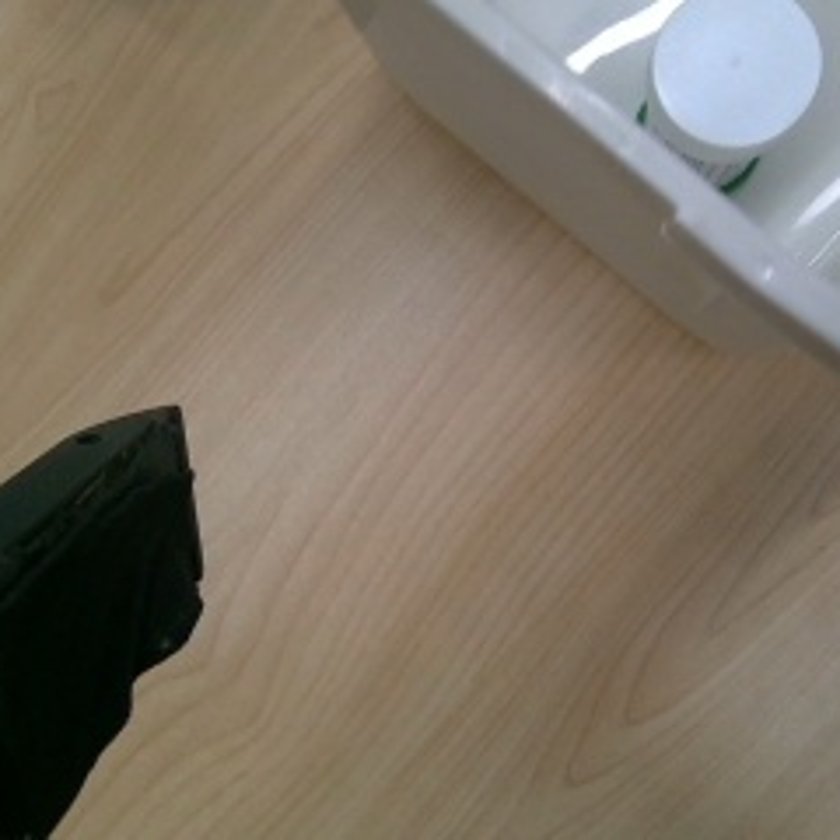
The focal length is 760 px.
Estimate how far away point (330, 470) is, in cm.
25.1
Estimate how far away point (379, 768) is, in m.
0.252
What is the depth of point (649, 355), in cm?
24.2
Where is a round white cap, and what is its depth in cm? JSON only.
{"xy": [736, 54], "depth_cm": 18.1}
